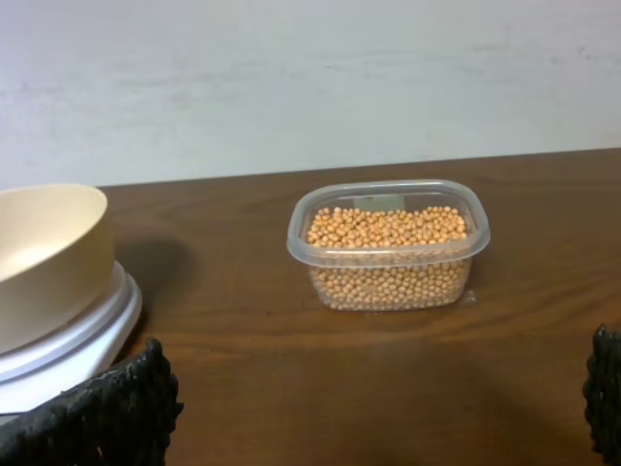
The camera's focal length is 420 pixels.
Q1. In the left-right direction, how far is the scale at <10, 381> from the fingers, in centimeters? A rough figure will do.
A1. left: 25

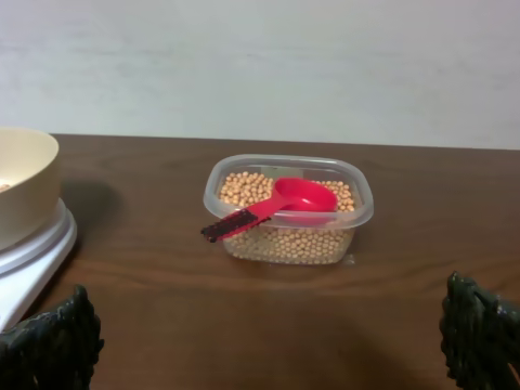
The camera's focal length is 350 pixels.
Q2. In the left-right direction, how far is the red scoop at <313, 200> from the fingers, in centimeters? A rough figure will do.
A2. right: 5

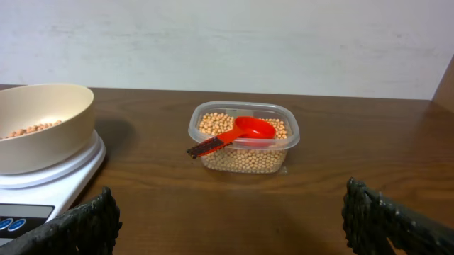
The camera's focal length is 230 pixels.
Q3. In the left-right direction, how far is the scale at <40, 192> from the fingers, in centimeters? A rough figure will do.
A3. left: 23

